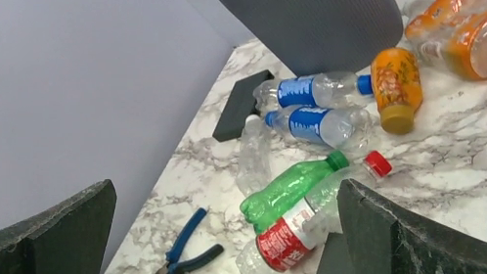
Is the orange bottle at (396, 83) over 46 mm wide? Yes.
Identify the direction, left or right, in which the orange bottle at (396, 83) must move to be horizontally centred in the picture. Left.
Compared with the orange bottle at (396, 83), is the green plastic bottle at (263, 205) on the right or the left in the picture? Left.
Direction check: does moving the blue label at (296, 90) to the orange bottle at (396, 83) mean going left or right in the image? Right.
Direction in the image for moving the green plastic bottle at (263, 205) to the blue label? Answer up or down. Up.
Which vertical direction in the image is the orange bottle at (396, 83) from the green plastic bottle at (263, 205)? Answer up or down. Up.
